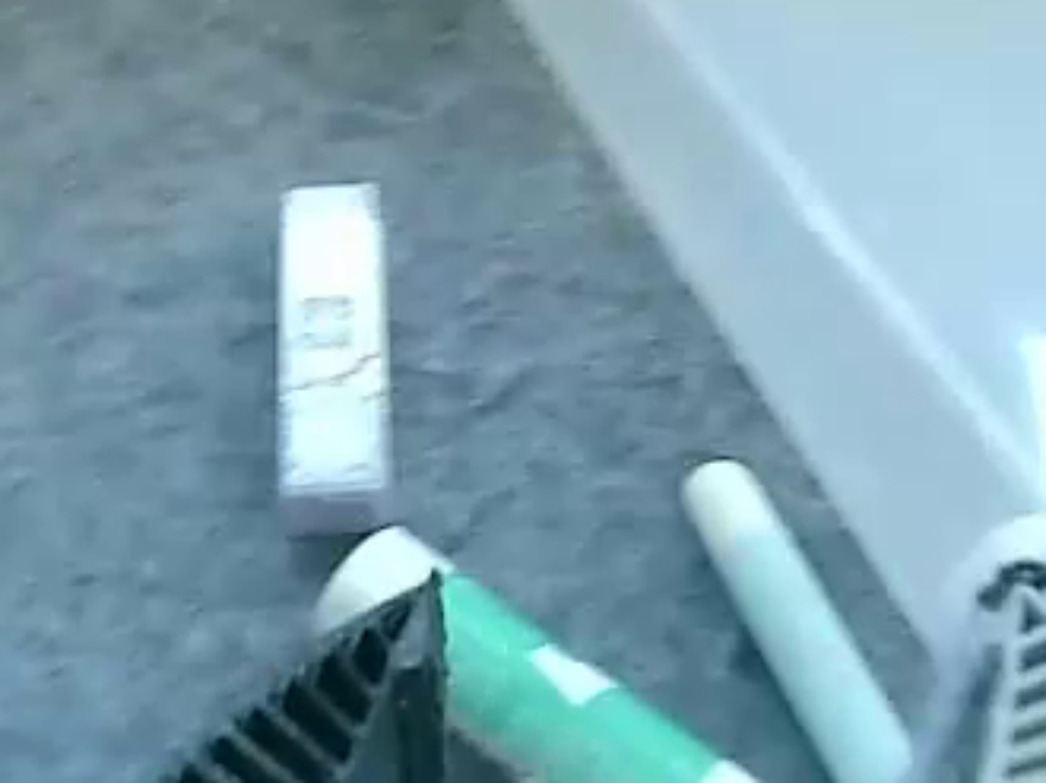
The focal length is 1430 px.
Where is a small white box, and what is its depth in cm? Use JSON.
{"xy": [331, 350], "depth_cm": 24.3}
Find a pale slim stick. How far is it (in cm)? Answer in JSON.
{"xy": [800, 635], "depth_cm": 22.0}
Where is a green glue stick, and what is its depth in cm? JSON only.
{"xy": [578, 743], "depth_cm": 20.5}
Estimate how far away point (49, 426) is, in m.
0.247
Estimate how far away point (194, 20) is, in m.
0.307
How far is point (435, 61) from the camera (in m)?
0.302
